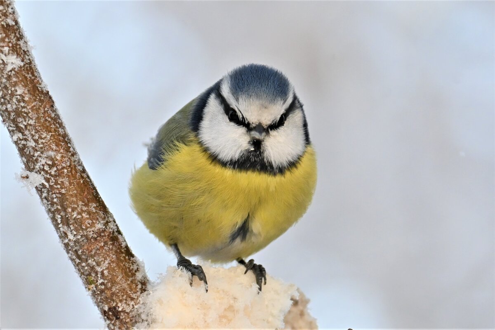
| width of the bird in scene | 5 cm |
